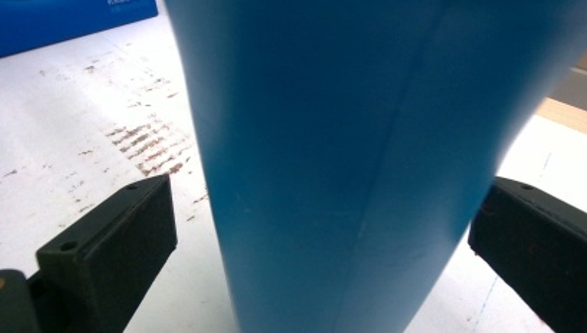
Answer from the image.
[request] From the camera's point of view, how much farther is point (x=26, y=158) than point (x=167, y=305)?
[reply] Roughly 65 millimeters
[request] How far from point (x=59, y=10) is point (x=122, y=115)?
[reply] Roughly 180 millimeters
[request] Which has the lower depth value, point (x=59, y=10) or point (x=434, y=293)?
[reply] Point (x=434, y=293)
